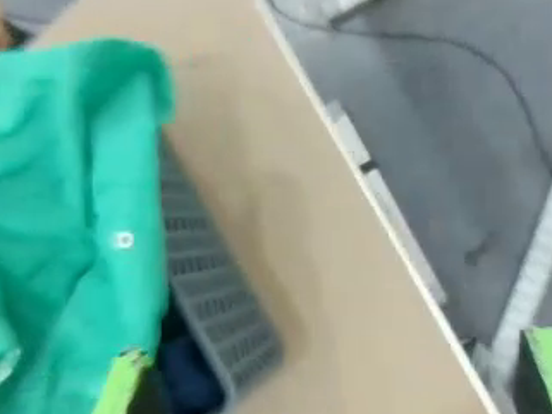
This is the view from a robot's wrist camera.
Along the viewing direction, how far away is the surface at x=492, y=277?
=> 129.1 cm
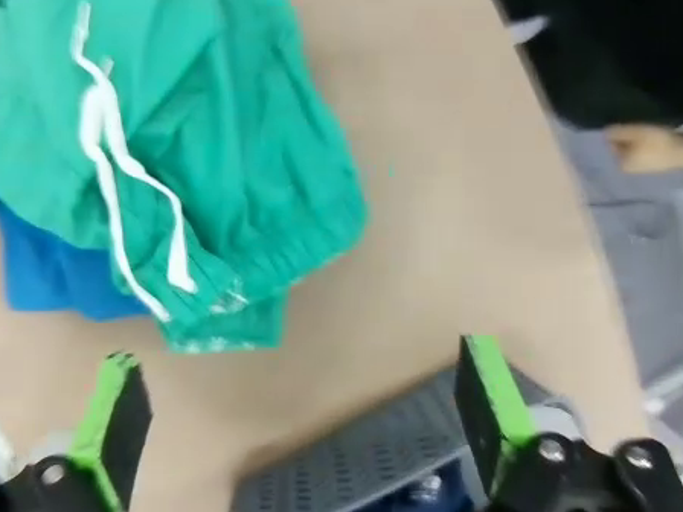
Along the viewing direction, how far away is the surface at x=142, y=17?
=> 27.9 cm
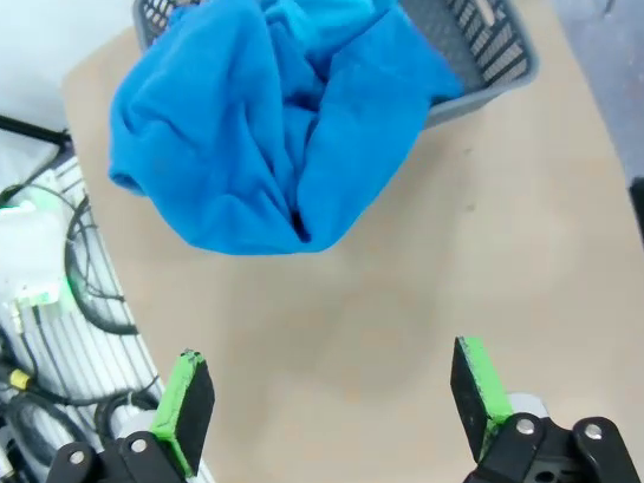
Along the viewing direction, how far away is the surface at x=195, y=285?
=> 47.2 cm
